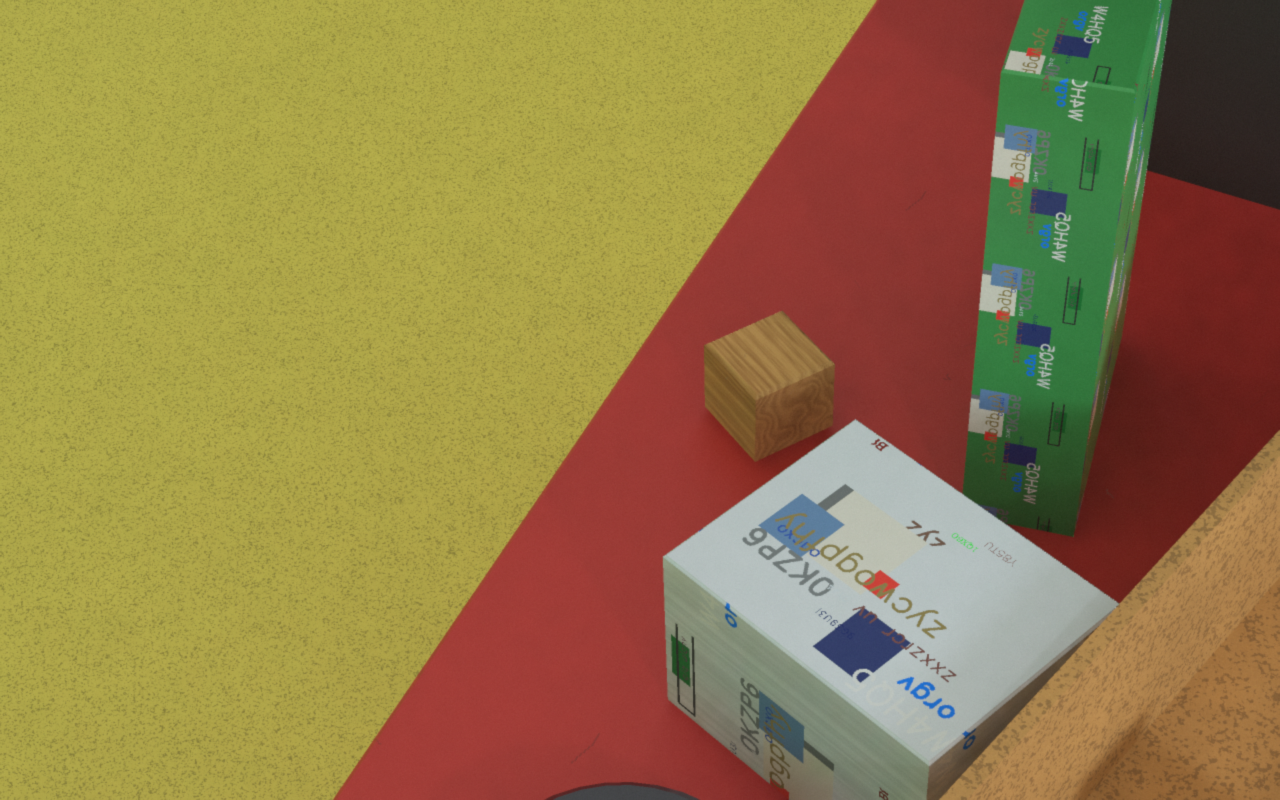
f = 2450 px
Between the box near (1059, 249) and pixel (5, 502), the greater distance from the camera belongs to pixel (5, 502).
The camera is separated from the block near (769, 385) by 80 cm.
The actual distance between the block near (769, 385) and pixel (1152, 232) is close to 18 cm.
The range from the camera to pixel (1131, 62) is 67 cm.
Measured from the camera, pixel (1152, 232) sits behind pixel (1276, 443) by 18 cm.
